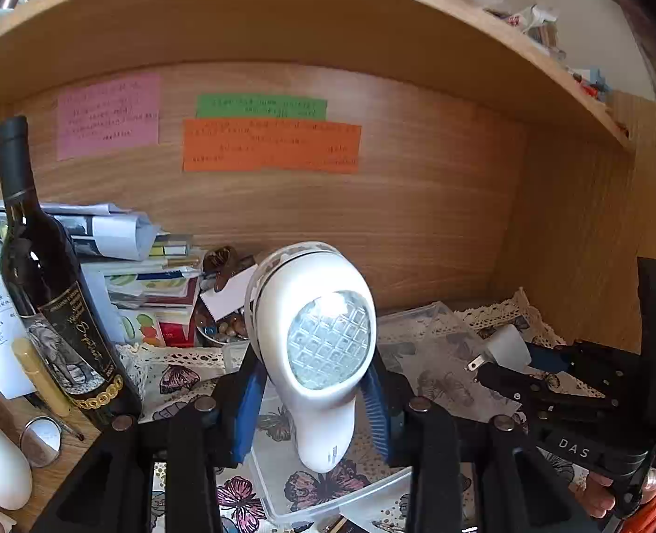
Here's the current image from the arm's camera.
1. Estimate how far from the lens the white plastic handheld fabric shaver seen at (x=317, y=349) is. Measure in cm. Answer in a sentence.
The photo places the white plastic handheld fabric shaver seen at (x=317, y=349) at a depth of 9.8cm.
2. Depth reading at the surface at (x=385, y=62) (cm)? Answer in a sentence.
In this image, the depth of the surface at (x=385, y=62) is roughly 22.0cm.
3. How much distance separates the camera from the surface at (x=356, y=119) (cm)? Answer in a sentence.
The surface at (x=356, y=119) has a depth from the camera of 31.2cm.
